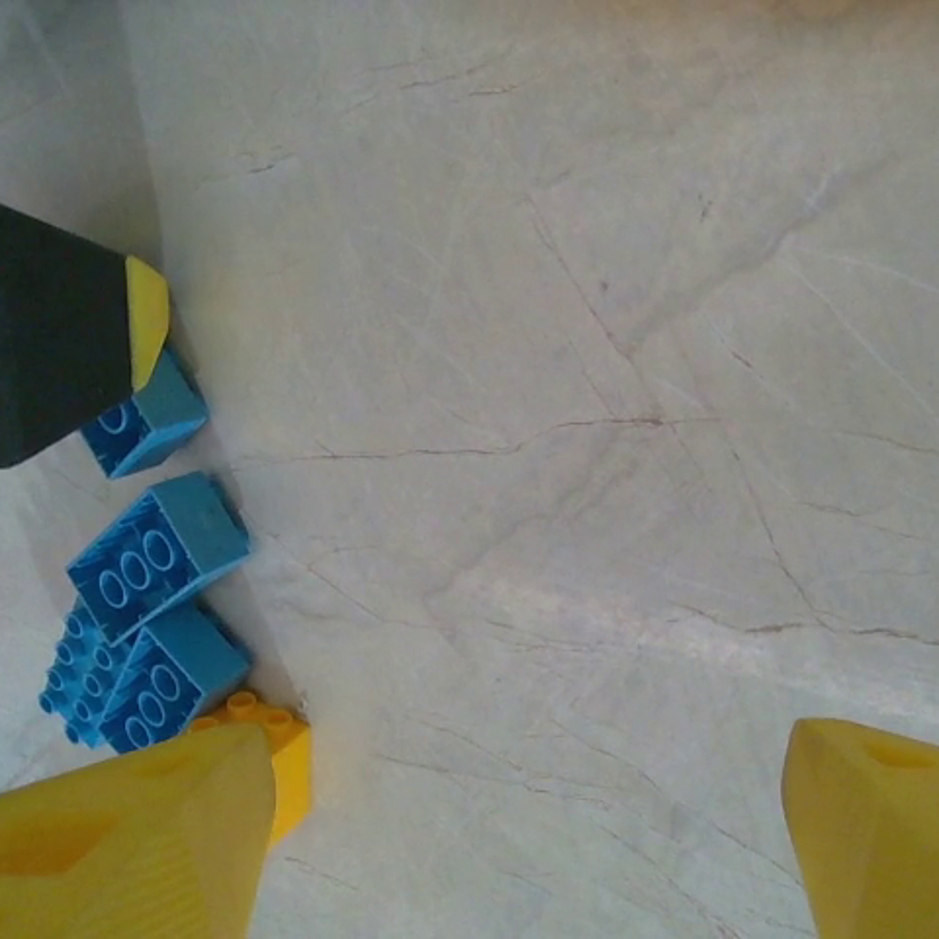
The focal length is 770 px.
**Question:** Suppose the image is mirrored so that its left and right trade places. Is the yellow-orange lego located at (290, 734) then on the left or right side?
**Answer:** right

**Question:** If this photo were rotated 180 degrees, would the flipped blue brick located at (177, 538) end up left of centre?
**Answer:** no

